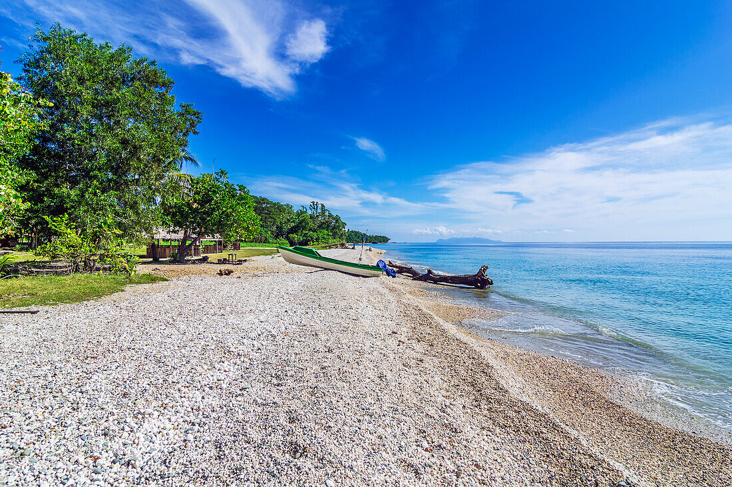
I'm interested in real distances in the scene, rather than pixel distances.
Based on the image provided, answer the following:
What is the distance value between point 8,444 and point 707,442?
1041 centimetres

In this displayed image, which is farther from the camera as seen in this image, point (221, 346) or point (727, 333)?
point (727, 333)

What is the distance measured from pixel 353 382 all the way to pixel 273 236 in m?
67.4

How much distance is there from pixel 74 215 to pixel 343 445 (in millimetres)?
17691

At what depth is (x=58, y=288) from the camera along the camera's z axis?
36.8ft

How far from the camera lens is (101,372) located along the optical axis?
5215mm

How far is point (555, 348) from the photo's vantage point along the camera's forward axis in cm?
959

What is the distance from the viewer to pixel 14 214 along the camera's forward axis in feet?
39.3

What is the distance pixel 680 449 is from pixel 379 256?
61887mm

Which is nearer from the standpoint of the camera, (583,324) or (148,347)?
(148,347)

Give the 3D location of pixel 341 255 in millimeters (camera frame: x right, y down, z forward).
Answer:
(-3928, 1937, 47094)

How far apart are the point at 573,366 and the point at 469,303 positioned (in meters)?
8.31

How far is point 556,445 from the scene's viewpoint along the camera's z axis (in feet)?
14.3

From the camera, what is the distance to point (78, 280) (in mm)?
12594

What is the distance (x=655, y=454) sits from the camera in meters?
4.70

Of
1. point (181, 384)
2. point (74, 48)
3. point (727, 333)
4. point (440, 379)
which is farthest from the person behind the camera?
point (74, 48)

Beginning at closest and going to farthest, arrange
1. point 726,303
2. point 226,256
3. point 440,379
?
point 440,379 → point 726,303 → point 226,256

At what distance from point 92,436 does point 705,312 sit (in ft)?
80.2

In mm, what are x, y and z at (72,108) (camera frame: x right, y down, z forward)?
(-14673, -6762, 14578)

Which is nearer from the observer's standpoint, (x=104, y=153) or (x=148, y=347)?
(x=148, y=347)

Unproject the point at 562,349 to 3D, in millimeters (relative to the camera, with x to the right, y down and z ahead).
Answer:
(6420, 3454, 9508)

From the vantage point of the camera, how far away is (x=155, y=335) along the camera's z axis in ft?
23.5

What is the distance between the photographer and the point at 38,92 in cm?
1429
